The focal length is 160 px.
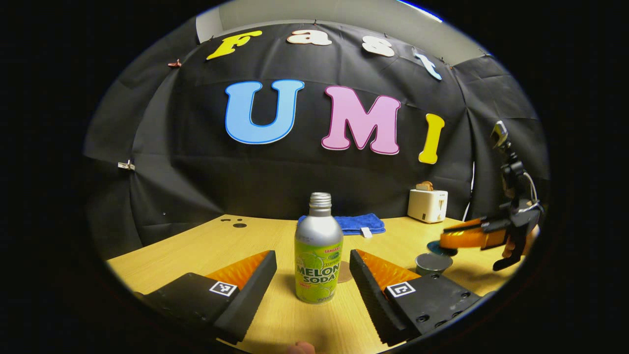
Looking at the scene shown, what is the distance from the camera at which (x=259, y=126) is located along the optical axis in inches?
22.98

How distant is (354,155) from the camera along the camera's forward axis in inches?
25.64

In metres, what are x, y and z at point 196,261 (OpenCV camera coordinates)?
(-0.286, 0.224, 0.249)

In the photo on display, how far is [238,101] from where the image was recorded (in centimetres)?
55.2

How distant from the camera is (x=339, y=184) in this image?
66.8cm

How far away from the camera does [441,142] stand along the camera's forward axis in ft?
2.247

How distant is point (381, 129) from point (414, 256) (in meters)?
0.595

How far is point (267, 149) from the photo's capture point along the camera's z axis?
1.996 ft

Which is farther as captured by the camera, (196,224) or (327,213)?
(196,224)

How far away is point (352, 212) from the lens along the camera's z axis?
2.300ft

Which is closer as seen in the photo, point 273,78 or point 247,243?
point 247,243

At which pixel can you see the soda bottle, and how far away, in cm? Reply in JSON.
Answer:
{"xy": [318, 255], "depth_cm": 16.9}

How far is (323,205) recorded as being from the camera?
190 mm

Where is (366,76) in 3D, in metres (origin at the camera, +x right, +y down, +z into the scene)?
(0.258, -0.578, 0.591)

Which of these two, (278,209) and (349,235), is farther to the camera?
(278,209)

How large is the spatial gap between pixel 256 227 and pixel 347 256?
0.370 metres

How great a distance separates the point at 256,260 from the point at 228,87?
0.789m

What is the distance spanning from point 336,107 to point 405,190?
1.852 ft

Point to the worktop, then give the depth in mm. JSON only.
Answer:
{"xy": [206, 246], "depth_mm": 343}
